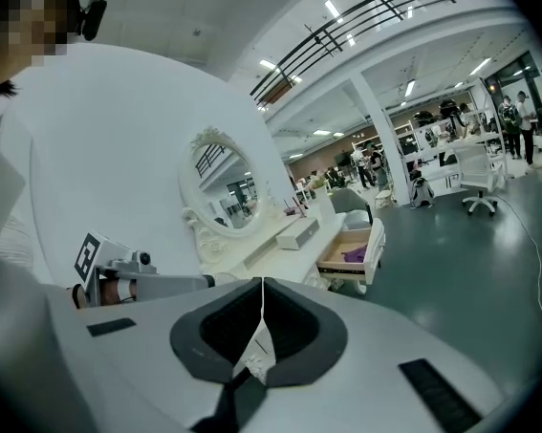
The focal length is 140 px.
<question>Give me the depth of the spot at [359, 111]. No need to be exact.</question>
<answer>Estimated at 3503 millimetres.</answer>
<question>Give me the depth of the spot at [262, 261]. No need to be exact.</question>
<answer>Estimated at 780 millimetres.</answer>
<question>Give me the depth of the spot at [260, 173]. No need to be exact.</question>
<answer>Estimated at 1024 millimetres.</answer>
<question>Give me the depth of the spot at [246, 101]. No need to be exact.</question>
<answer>Estimated at 1095 millimetres.</answer>
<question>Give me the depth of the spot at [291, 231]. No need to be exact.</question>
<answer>Estimated at 828 millimetres.</answer>
